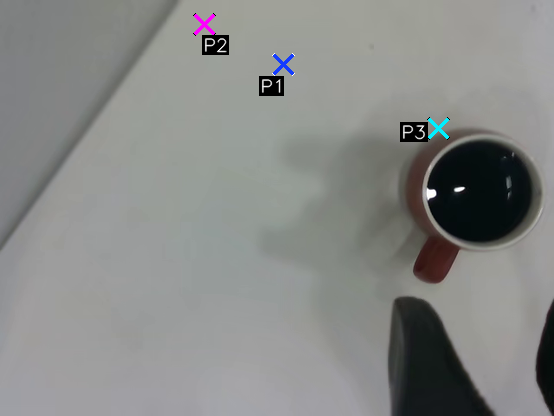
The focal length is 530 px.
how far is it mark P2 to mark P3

8.7 inches

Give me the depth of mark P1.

18.2 inches

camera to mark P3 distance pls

17.8 inches

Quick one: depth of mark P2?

18.3 inches

